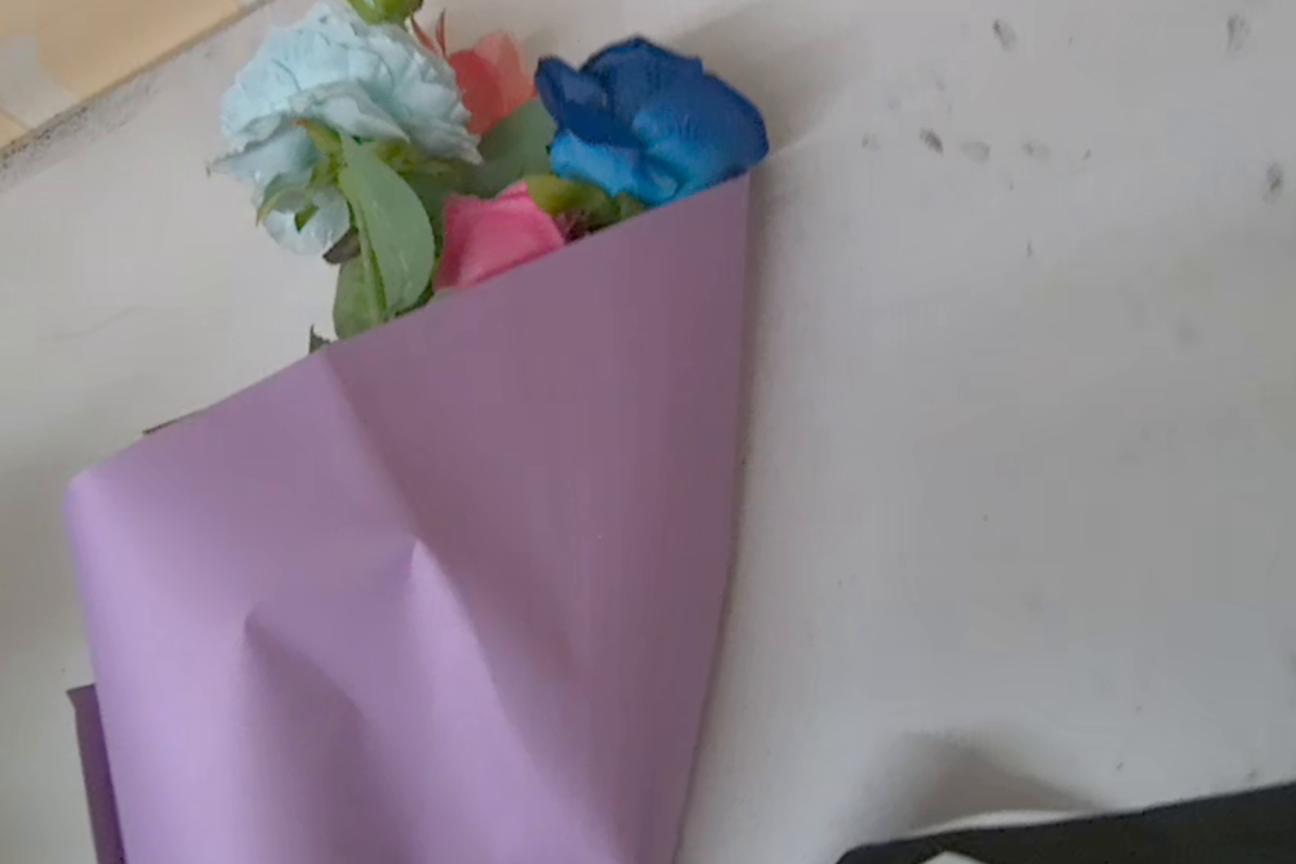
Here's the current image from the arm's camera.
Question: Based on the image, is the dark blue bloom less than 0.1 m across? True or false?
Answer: True

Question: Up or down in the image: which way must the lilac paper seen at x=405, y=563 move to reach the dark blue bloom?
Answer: up

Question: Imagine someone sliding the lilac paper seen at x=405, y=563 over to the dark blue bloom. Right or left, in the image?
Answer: right

